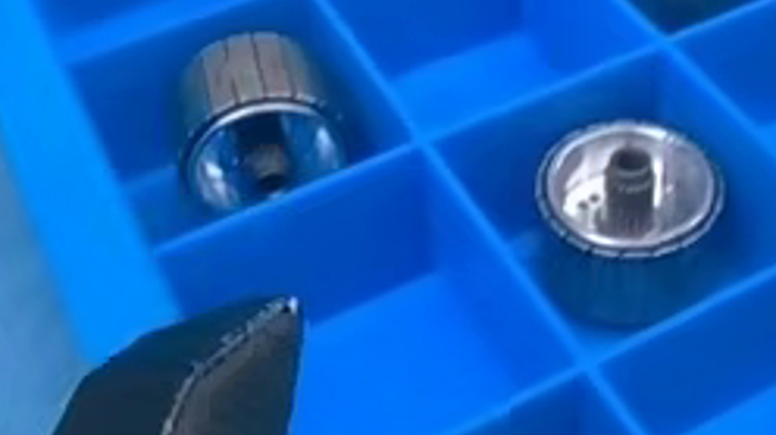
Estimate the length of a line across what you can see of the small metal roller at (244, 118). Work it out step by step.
Real size: about 3.2 cm
Opposite edges: (179, 148), (328, 82)
Size in pixels = sqrt((328 - 179)^2 + (148 - 82)^2) = 163 px
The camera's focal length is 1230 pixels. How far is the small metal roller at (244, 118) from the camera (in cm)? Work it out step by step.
Depth = focal length * real size / size in pixels = 1230 * 3.2 / 163 = 24.1 cm
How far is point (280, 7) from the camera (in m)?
0.26
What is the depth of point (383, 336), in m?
0.23
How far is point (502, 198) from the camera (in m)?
0.24
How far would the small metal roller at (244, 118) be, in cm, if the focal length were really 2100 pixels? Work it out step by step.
Depth = focal length * real size / size in pixels = 2100 * 3.2 / 163 = 41.2 cm
